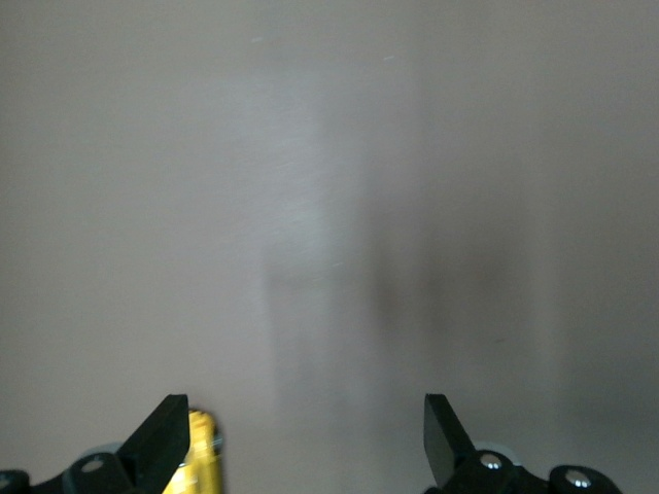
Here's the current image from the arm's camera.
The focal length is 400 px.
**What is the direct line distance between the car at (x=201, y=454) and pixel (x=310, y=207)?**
~191 mm

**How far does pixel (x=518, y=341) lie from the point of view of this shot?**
~274 mm

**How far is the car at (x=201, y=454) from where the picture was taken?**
~281 mm

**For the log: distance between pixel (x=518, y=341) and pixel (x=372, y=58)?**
~218 mm

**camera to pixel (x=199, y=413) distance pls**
~286 mm

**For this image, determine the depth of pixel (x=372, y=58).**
~270 mm

